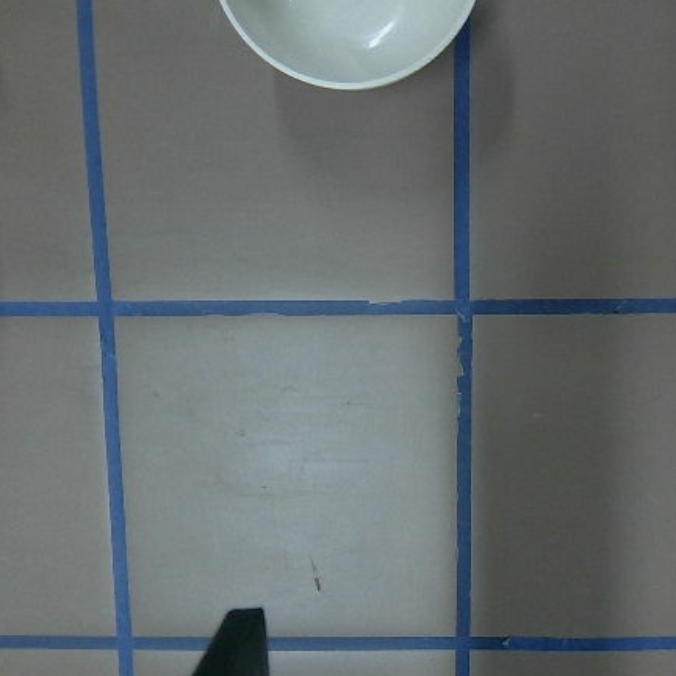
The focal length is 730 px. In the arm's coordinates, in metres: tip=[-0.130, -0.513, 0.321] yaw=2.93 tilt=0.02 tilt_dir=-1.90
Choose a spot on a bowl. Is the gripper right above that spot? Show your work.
Bowl: at (349, 25)
Going straight down, the gripper lands at: (449, 397)
Gap right in the picture ≈ -0.059 m
Gap up in the picture ≈ 0.239 m
Picture right, in the arm's axes = (cos(yaw), sin(yaw)) = (cos(2.93), sin(2.93)) = (-0.978, 0.210)
Picture up, in the arm's axes = (-sin(yaw), cos(yaw)) = (-0.210, -0.978)
Move = gap right * picture right + gap up * picture up = -0.059 * (-0.978, 0.210) + 0.239 * (-0.210, -0.978) = (0.008, -0.246) m
New position = tip + move = (-0.130, -0.513) + (0.008, -0.246) = (-0.122, -0.759) m
Length of the move = sqrt(0.008^2 + (-0.246)^2) = 0.246 m
Lined up (within 0.02 m)? 0.246 >= 0.02, so no
